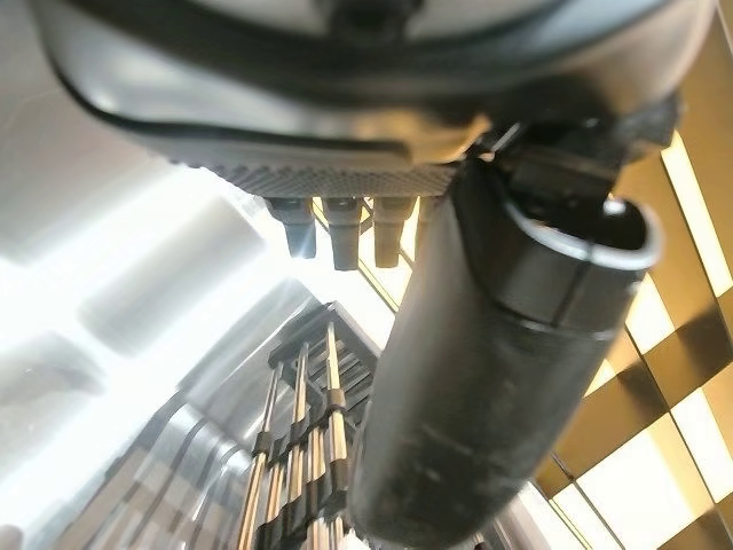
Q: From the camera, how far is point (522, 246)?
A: 47mm
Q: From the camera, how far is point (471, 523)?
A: 67mm
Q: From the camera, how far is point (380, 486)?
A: 72mm
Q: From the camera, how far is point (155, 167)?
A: 284mm
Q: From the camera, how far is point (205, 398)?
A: 333mm
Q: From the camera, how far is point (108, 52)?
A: 44mm
